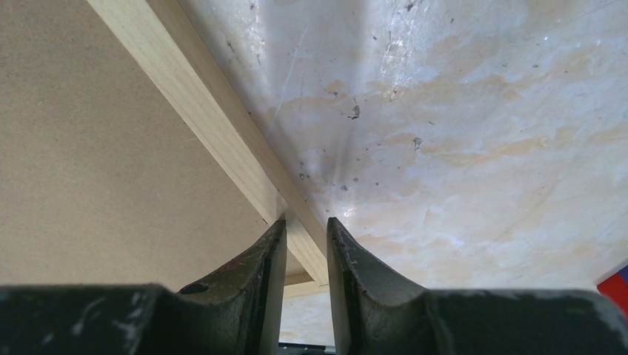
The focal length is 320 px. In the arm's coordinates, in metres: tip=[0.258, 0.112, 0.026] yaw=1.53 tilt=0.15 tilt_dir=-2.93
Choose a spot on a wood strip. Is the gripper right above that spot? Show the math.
Wood strip: at (149, 24)
Where the gripper would land: (306, 217)
Gap right in the picture ≈ -0.045 m
Gap up in the picture ≈ 0.086 m
Picture right, in the arm's axes = (cos(yaw), sin(yaw)) = (cos(1.53), sin(1.53)) = (0.041, 0.999)
Picture up, in the arm's axes = (-sin(yaw), cos(yaw)) = (-0.999, 0.041)
Move = gap right × picture right + gap up × picture up = -0.045 × (0.041, 0.999) + 0.086 × (-0.999, 0.041) = (-0.088, -0.041) m
New position = tip + move = (0.258, 0.112) + (-0.088, -0.041) = (0.170, 0.071) m
Distance to move = √((-0.088)² + (-0.041)²) = 0.097 m
Lined up (within 0.02 m)? 0.097 ≥ 0.02, so no
